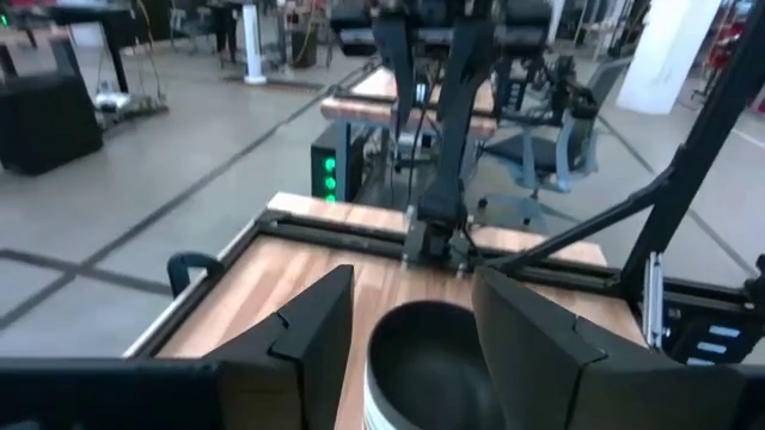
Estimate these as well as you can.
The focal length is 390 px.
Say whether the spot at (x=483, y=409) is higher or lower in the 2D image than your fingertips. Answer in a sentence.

The spot at (x=483, y=409) is lower in the 2D image.

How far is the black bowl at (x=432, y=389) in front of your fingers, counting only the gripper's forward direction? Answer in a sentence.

Measured along the approach axis, the fingertips are short of the black bowl at (x=432, y=389) by 20.4 centimetres.

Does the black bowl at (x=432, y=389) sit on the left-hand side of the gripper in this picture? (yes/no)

no

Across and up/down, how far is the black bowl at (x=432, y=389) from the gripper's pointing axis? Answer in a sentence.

Aligning the claw with the black bowl at (x=432, y=389) in gripper coordinates takes 3.5 centimetres to the right and 23.4 centimetres down.

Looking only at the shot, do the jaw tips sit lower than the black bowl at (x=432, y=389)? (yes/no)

No.

